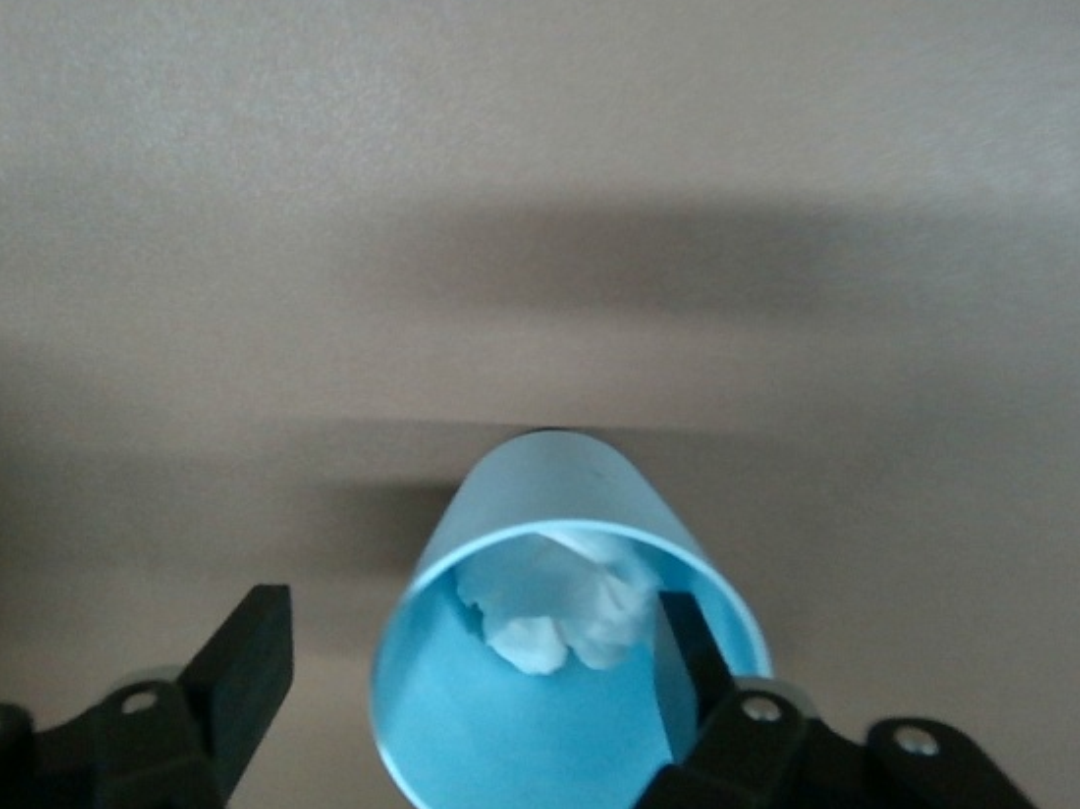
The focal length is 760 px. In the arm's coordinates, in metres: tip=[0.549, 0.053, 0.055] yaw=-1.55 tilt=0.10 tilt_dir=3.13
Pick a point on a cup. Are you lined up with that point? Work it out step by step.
Cup: at (476, 721)
Spot straight below the gripper: (481, 570)
Error right in the picture: about -0.001 m
Error up in the picture: about -0.029 m
Picture right, in the arm's axes = (cos(yaw), sin(yaw)) = (cos(-1.55), sin(-1.55)) = (0.021, -1.000)
Picture up, in the arm's axes = (-sin(yaw), cos(yaw)) = (1.000, 0.021)
Move = error right * picture right + error up * picture up = -0.001 * (0.021, -1.000) + (-0.029) * (1.000, 0.021) = (-0.029, 0.000) m
Target = tip + move = (0.549, 0.053) + (-0.029, 0.000) = (0.520, 0.053) m
Distance to move = sqrt((-0.029)^2 + 0.000^2) = 0.029 m
Lined up (within 0.02 m)? 0.029 >= 0.02, so no
